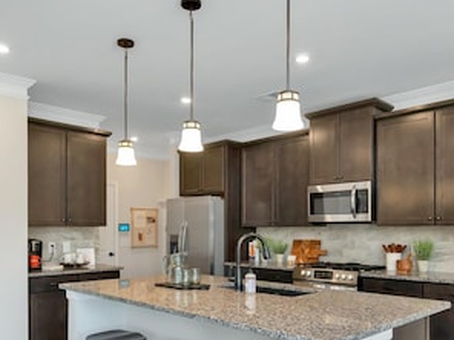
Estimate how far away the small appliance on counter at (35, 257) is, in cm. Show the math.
Edges: (35, 238), (34, 271)
Real span ~ 35.7 cm
Span in pixels = sqrt((35 - 34)**2 + (271 - 238)**2) = 33 px
Focal length ~ 450 px
Distance = focal length * real span / span in pixels = 450 * 35.7 / 33 = 486.8 cm
